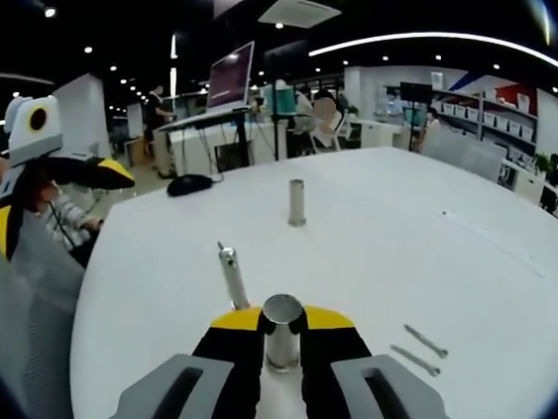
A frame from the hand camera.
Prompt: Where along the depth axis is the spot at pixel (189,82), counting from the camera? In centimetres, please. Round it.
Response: 431 centimetres

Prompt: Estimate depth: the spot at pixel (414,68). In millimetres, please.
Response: 3530 millimetres

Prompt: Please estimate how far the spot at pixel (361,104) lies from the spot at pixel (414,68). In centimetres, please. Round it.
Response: 196 centimetres

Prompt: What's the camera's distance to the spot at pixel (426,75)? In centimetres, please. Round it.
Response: 334 centimetres

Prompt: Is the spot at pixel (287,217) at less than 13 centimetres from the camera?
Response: No

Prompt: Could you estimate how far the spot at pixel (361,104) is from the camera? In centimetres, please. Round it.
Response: 505 centimetres

